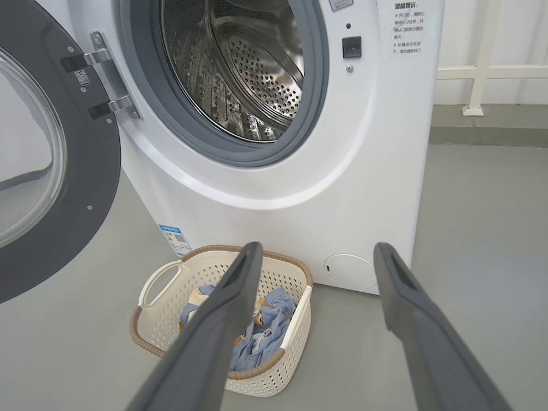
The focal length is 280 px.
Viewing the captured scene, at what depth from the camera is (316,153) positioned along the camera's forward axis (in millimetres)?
407

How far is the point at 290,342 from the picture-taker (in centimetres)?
37.6

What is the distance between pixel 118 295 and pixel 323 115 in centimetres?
64.7

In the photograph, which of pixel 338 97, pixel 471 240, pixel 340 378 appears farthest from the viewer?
pixel 471 240

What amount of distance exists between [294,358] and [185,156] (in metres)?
0.383

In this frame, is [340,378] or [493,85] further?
[493,85]

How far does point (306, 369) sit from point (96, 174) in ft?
1.537

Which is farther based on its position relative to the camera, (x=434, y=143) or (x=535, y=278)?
(x=434, y=143)

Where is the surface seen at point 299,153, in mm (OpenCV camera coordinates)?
(39, -77, 420)

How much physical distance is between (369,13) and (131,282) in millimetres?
751

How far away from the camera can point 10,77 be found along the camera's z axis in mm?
373

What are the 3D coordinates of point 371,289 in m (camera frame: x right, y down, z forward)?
(0.182, 0.158, 0.512)

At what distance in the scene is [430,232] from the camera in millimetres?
643

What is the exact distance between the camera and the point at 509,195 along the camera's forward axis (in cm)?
68.1

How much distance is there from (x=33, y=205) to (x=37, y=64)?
0.641 ft

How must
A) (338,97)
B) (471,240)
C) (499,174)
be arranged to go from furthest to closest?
(499,174)
(471,240)
(338,97)

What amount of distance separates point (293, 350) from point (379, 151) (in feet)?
0.979

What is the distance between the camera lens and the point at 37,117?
407 mm

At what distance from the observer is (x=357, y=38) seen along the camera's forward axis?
293 mm

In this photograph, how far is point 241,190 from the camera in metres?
0.522

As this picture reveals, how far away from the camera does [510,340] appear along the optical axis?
1.364 ft

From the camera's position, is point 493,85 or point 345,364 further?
point 493,85

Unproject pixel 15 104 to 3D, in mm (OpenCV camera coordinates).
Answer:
(-349, -137, 406)
